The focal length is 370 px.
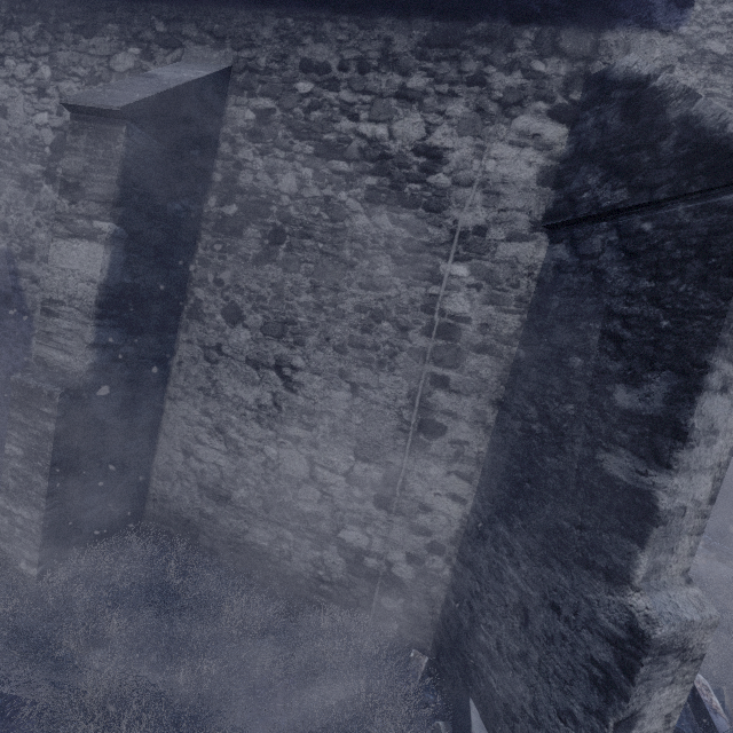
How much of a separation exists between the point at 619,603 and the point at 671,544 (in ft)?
1.61

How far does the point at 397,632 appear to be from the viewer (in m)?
3.94

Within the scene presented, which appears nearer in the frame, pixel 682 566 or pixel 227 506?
pixel 682 566

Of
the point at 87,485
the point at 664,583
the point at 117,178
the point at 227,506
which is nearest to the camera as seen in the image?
the point at 664,583

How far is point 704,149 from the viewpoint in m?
2.25

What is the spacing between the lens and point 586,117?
3145 millimetres

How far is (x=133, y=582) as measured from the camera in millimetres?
3914

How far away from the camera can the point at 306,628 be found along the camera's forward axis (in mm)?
3865

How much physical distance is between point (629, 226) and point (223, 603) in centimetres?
507

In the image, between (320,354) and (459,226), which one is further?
(320,354)

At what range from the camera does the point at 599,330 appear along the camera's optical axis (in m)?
2.71

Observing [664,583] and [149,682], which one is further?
[149,682]

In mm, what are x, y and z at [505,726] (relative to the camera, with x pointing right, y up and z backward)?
(1089, -2818, -2867)

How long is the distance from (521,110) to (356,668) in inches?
217

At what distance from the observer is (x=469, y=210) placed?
11.7ft

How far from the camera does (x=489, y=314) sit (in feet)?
11.7

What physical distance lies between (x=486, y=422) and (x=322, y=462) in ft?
5.89

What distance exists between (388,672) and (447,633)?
26.2 inches

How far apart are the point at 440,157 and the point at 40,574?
18.0ft

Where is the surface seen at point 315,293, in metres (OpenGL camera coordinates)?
(-0.55, 0.79, -3.97)

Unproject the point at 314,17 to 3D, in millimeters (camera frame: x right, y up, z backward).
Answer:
(-545, 3645, -3830)

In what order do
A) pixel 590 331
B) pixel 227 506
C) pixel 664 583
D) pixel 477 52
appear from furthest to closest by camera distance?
pixel 227 506, pixel 477 52, pixel 590 331, pixel 664 583

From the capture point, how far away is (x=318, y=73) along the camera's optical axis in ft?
12.6
